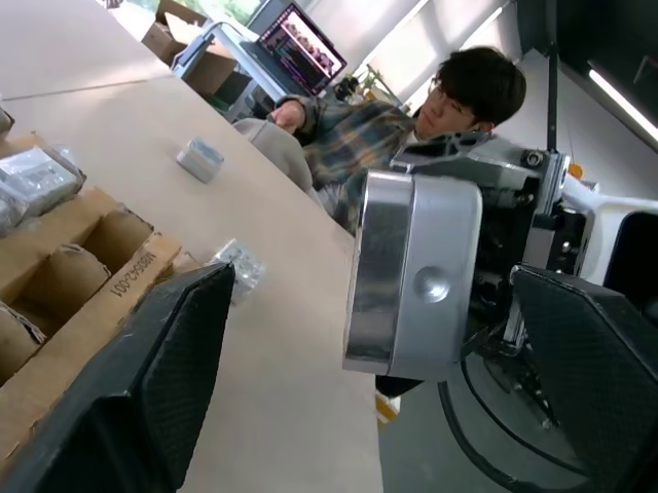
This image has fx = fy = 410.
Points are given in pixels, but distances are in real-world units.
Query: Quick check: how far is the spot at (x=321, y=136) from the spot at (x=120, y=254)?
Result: 0.911 m
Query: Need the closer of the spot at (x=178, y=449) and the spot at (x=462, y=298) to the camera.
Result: The spot at (x=178, y=449)
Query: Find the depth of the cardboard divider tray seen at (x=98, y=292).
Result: 0.188 m
